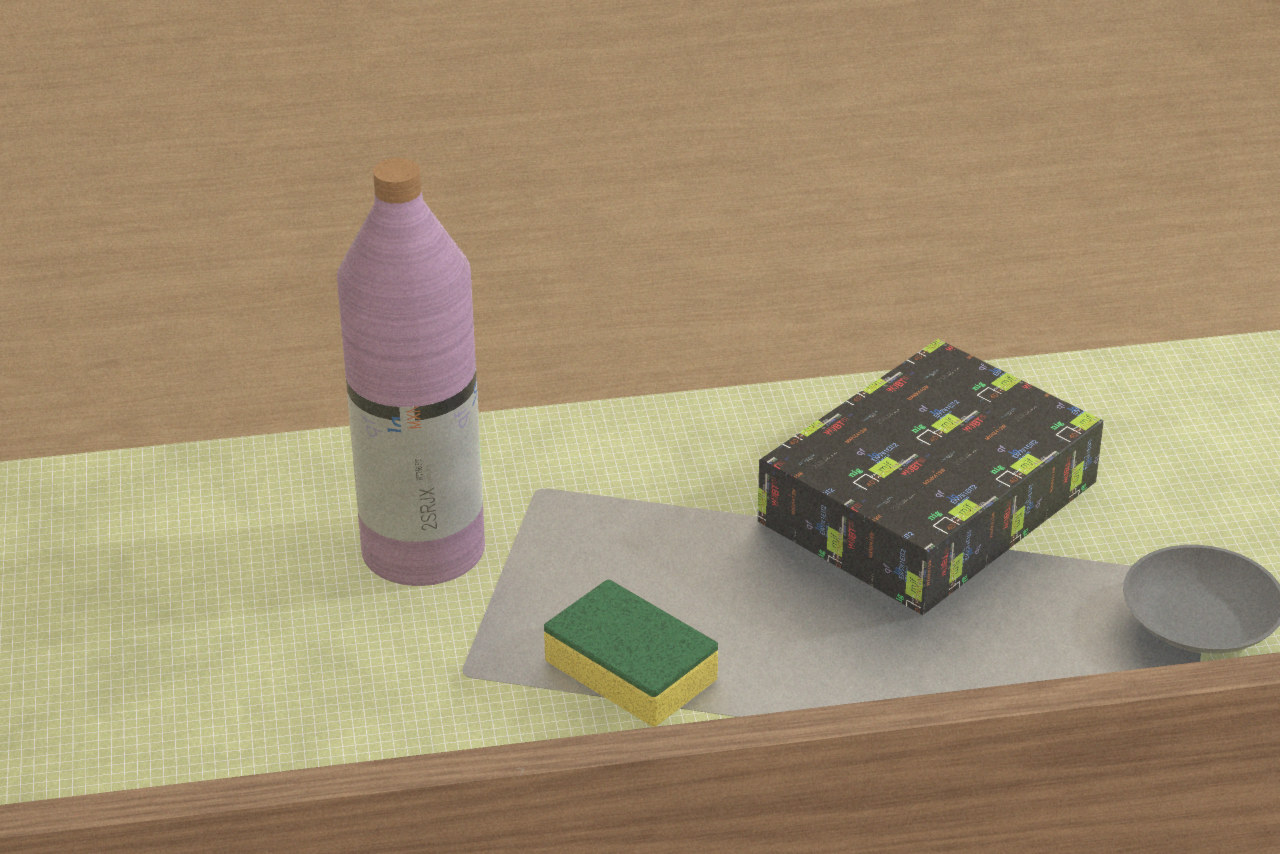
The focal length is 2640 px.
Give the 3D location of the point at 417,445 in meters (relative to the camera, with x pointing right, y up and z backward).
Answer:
(-0.149, -0.012, -1.767)

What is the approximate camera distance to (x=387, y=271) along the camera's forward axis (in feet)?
5.570

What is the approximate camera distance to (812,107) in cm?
401.1

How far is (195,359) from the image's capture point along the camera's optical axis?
3.488 m

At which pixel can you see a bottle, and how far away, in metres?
(411, 387), 1.738 metres

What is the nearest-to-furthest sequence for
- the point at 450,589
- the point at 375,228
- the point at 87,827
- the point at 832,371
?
1. the point at 87,827
2. the point at 375,228
3. the point at 450,589
4. the point at 832,371

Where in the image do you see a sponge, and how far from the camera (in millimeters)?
(631, 652), 1733 millimeters

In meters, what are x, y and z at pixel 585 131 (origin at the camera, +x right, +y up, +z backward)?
(-0.082, 0.443, -3.957)

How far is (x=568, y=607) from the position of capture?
1769 millimetres

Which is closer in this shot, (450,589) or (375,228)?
(375,228)

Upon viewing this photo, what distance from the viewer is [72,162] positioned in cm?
389.4

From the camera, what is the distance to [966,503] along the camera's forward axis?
181.7 centimetres

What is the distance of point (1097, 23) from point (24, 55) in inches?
67.07

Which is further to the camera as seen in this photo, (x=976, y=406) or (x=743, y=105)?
(x=743, y=105)

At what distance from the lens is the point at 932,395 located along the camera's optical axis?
191.8cm

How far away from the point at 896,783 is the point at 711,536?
0.723 meters

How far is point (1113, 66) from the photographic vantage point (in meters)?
4.107

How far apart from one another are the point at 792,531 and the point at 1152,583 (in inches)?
9.95

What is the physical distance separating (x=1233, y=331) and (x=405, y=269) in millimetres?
2059
